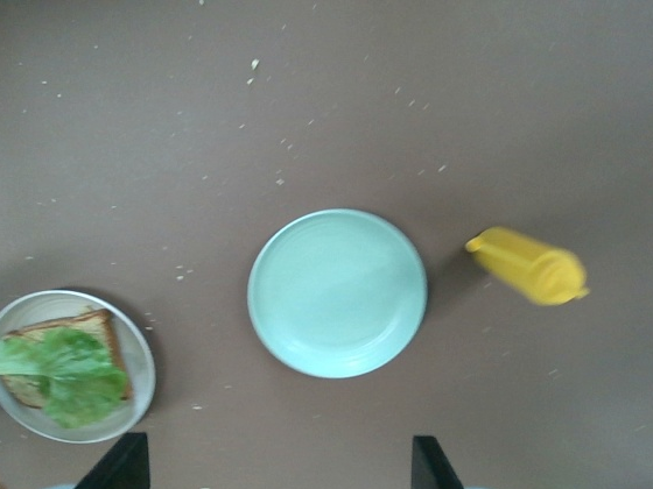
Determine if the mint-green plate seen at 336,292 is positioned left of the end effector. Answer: no
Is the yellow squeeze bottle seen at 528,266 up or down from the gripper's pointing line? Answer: The gripper should go up.
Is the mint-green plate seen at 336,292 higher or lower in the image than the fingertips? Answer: In the image, the mint-green plate seen at 336,292 appears higher than the fingertips.
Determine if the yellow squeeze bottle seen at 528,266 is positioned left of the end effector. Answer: no
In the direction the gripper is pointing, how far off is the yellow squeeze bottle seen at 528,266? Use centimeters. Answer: Roughly 24.0 centimeters ahead of the tips.
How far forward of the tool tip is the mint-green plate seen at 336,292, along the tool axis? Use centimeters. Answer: That'd be 36.8 centimeters.
